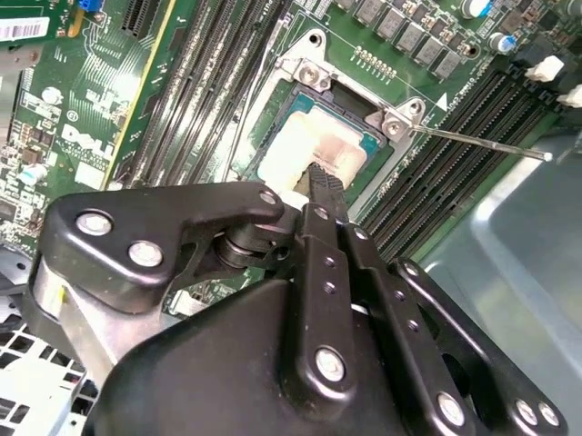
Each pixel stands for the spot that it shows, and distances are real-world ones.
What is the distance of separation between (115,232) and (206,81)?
0.366 feet

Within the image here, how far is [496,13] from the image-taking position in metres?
0.148

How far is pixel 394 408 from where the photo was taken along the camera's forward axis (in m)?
0.069

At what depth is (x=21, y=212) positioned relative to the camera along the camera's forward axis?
0.200 meters

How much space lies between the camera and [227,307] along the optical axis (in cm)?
7.2

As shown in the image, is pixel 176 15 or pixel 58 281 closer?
pixel 58 281

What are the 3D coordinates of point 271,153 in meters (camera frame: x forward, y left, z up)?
(0.172, 0.009, 0.030)

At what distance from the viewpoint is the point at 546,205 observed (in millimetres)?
162

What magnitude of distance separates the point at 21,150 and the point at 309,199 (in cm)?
15.3

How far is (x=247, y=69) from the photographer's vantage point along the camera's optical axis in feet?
0.523

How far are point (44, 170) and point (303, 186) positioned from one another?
138 mm

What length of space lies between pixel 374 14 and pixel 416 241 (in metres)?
0.120

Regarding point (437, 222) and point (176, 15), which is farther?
point (437, 222)

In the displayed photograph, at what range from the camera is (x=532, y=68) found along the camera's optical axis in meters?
0.149

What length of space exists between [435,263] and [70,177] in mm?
205

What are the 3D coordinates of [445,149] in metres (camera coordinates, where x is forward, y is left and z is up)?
(0.179, -0.078, 0.033)

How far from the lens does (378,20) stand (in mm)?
149

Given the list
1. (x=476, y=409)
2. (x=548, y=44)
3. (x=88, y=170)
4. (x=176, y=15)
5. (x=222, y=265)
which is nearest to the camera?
(x=476, y=409)

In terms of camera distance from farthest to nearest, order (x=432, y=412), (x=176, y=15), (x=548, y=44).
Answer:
1. (x=548, y=44)
2. (x=176, y=15)
3. (x=432, y=412)

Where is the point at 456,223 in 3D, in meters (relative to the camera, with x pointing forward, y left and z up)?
(0.200, -0.093, -0.004)

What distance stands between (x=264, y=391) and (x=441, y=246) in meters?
0.172

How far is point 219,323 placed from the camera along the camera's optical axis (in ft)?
0.220
